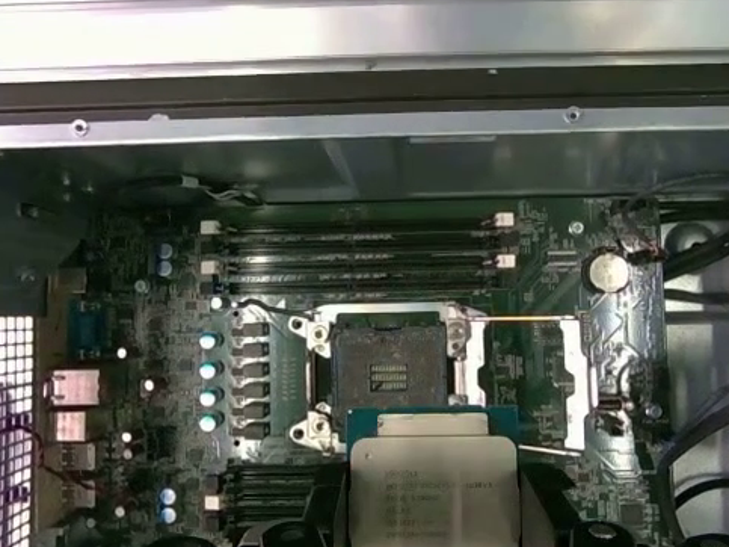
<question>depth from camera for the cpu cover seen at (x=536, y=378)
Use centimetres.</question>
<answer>Depth: 30.4cm.</answer>
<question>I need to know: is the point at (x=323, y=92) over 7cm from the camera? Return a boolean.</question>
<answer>true</answer>
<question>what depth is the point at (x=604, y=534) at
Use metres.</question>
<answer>Somewhere near 0.110m.</answer>
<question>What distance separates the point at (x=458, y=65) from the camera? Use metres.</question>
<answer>The camera is 0.334m from the point at (x=458, y=65).</answer>
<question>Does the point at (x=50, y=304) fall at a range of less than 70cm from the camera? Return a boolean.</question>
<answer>true</answer>
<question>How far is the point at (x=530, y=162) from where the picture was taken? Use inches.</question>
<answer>Depth: 9.6in.</answer>
